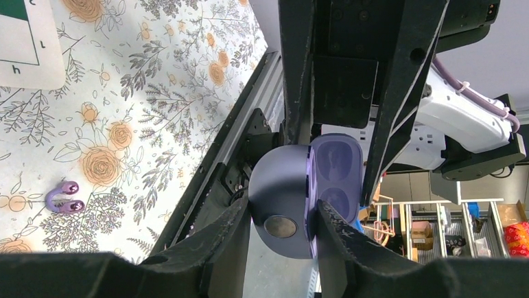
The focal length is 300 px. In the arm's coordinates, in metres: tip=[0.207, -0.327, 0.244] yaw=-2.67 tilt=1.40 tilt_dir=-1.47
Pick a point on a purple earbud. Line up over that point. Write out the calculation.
Purple earbud: at (73, 206)
Where the gripper would land: (33, 224)
Gap right in the picture: about 0.021 m
Gap up in the picture: about 0.017 m
Picture right, in the arm's axes = (cos(yaw), sin(yaw)) = (cos(-2.67), sin(-2.67)) = (-0.891, -0.454)
Picture up, in the arm's axes = (-sin(yaw), cos(yaw)) = (0.454, -0.891)
Move = gap right * picture right + gap up * picture up = 0.021 * (-0.891, -0.454) + 0.017 * (0.454, -0.891) = (-0.011, -0.025) m
New position = tip + move = (0.207, -0.327) + (-0.011, -0.025) = (0.196, -0.352) m
Length of the move = sqrt((-0.011)^2 + (-0.025)^2) = 0.027 m
Lined up to begin with (within 0.02 m)? 0.027 >= 0.02, so no
